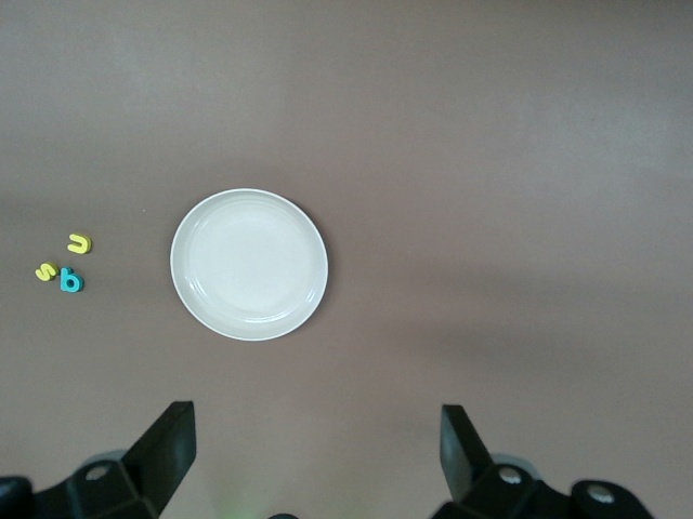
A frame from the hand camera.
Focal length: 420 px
Which has more distance from the camera: pixel (175, 460) or pixel (543, 343)? Reply in plain English.
The more distant is pixel (543, 343).
Looking at this photo, what's the depth of pixel (380, 287)? Report lengths in centimetres. Round it. Reply in plain English.
It's about 56 centimeters away.
Between pixel (38, 254) and pixel (175, 460), what's the distance? Report lengths in centimetres. Round it. Reply in plain English.
About 55 centimeters apart.
